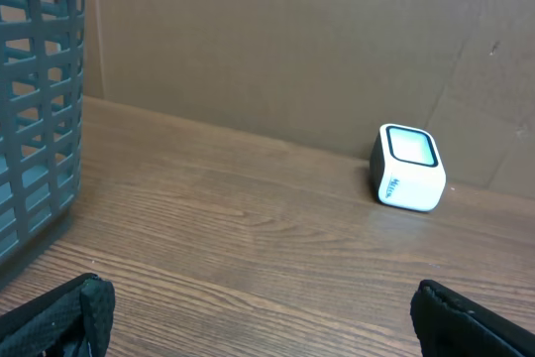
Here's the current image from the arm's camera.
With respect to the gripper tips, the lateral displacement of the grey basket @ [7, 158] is 17cm to the left.
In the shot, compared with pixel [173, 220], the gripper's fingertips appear lower.
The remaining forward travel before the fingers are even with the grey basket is 13cm.
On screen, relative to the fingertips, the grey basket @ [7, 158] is higher.
